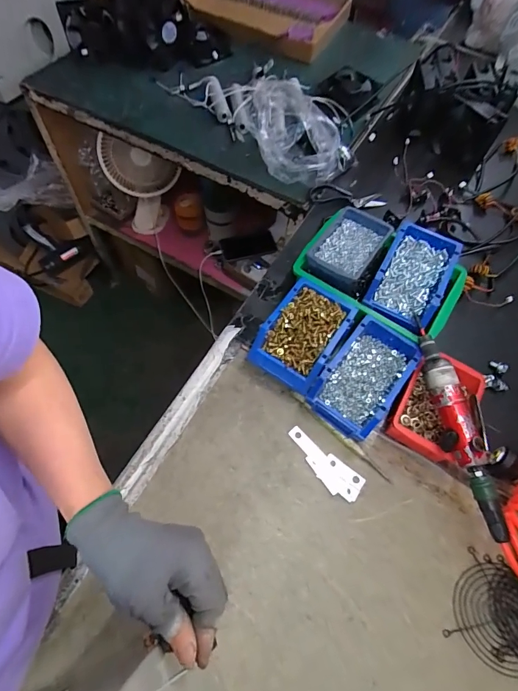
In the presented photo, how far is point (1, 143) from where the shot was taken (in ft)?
3.91

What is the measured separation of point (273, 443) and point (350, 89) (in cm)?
89.3

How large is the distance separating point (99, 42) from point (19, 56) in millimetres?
368

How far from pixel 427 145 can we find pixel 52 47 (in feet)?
3.50

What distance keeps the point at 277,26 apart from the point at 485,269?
3.217 ft

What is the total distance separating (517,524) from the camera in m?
0.48

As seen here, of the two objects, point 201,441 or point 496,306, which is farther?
point 496,306

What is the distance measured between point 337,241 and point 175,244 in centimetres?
69.3

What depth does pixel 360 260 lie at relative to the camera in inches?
24.80

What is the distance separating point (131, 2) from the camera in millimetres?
853

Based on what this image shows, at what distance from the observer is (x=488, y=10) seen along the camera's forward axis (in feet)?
3.19

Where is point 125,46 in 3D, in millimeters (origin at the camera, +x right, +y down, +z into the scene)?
(-319, -717, 910)

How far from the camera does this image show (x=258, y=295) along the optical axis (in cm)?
66.5

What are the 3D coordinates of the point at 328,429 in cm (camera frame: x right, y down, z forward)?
(10.3, 12.5, 56.7)

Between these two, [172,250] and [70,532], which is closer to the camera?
[70,532]

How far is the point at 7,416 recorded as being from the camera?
0.31m

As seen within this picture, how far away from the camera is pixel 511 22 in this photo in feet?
3.07

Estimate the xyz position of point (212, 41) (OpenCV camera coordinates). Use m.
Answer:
(-0.118, -0.767, 0.960)

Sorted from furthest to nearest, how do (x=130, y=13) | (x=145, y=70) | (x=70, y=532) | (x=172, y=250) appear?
(x=172, y=250) → (x=145, y=70) → (x=130, y=13) → (x=70, y=532)

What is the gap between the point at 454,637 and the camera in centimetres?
45.5

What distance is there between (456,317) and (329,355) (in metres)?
0.32

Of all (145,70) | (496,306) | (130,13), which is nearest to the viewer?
(496,306)

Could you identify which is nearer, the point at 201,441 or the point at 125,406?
the point at 201,441
